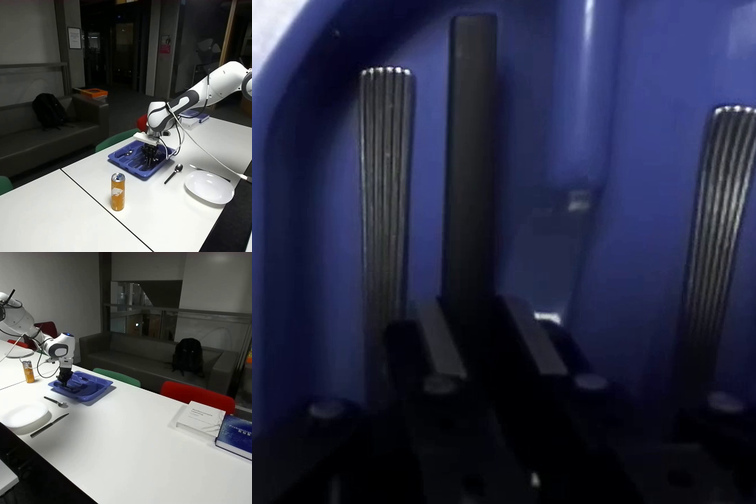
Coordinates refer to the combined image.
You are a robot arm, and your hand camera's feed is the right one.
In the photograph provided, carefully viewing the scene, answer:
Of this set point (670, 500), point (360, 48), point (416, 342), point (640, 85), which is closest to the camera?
point (670, 500)

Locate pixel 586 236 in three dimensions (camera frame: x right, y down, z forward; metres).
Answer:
(0.017, -0.004, 0.182)

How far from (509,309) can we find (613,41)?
56 millimetres

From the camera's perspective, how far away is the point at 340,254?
0.195 metres

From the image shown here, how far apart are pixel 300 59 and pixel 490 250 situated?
2.16 inches

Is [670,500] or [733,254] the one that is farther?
[733,254]

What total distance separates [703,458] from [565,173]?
72 millimetres

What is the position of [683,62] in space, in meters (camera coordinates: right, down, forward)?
(0.042, -0.046, 0.205)

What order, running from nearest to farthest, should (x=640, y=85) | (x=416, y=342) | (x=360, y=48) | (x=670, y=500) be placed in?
(x=670, y=500)
(x=416, y=342)
(x=360, y=48)
(x=640, y=85)

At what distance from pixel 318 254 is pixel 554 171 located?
64mm

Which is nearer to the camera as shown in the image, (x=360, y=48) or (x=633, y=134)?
(x=360, y=48)

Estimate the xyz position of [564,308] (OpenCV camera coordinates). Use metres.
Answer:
(0.014, 0.014, 0.202)

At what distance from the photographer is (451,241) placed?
16.4 centimetres

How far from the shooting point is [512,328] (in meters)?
0.150

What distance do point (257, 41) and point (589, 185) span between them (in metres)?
0.072

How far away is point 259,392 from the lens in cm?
16.2

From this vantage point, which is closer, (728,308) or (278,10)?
(278,10)

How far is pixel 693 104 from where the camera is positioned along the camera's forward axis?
20.7cm

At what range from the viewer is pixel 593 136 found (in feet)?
0.534

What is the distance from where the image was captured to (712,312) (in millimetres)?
215

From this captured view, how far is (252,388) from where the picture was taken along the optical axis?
16.0 centimetres

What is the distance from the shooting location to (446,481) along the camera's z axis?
9.6cm
